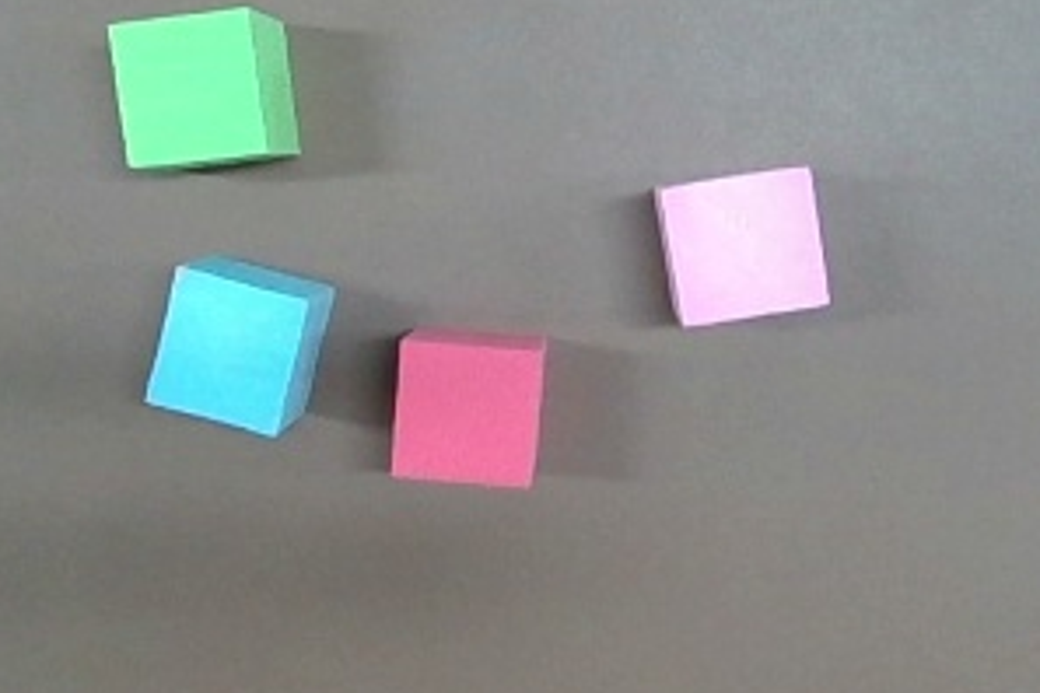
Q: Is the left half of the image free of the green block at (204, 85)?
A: no
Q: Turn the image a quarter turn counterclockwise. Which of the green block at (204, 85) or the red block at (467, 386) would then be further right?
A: the red block
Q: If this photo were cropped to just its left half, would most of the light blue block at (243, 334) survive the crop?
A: yes
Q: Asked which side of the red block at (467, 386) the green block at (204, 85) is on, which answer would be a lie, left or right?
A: right
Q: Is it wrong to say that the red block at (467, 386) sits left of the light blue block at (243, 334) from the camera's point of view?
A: yes
